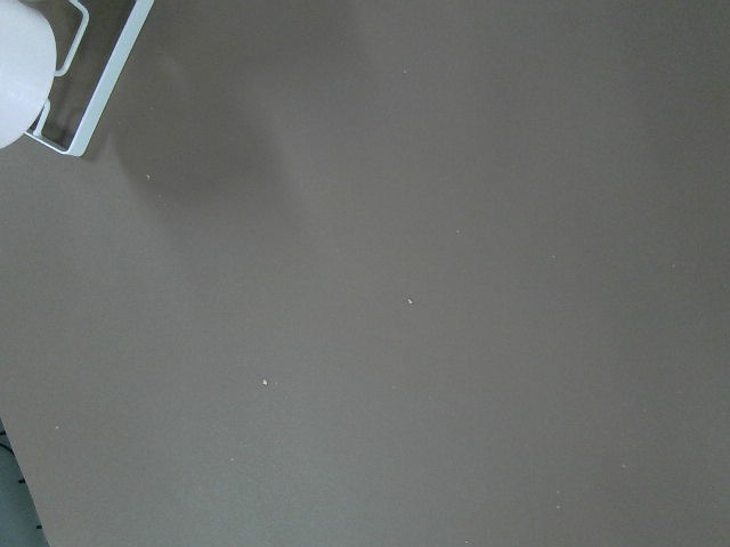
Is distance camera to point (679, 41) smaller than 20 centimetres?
no
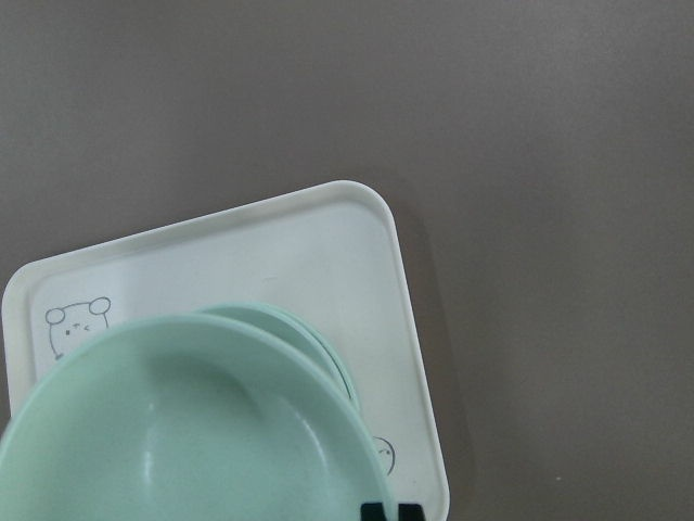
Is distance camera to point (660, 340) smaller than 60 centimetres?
yes
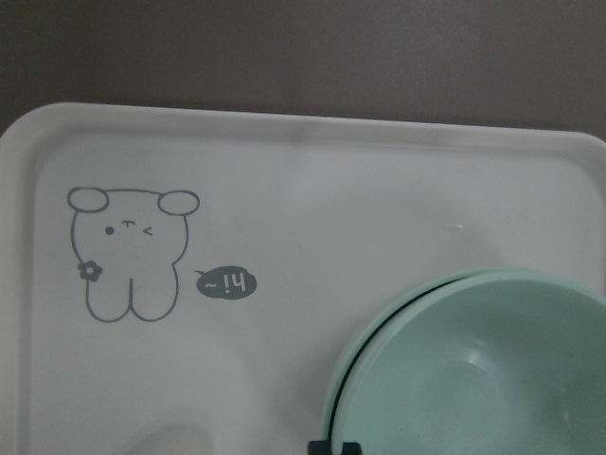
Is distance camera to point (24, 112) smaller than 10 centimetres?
no
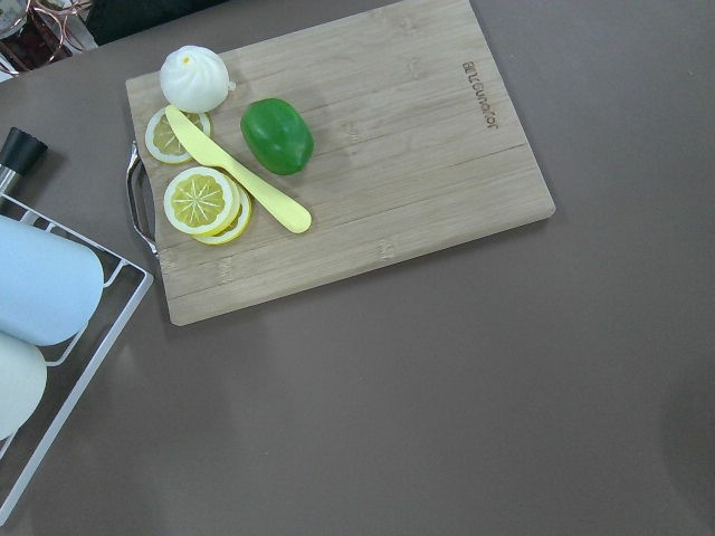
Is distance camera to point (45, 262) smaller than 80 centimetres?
yes
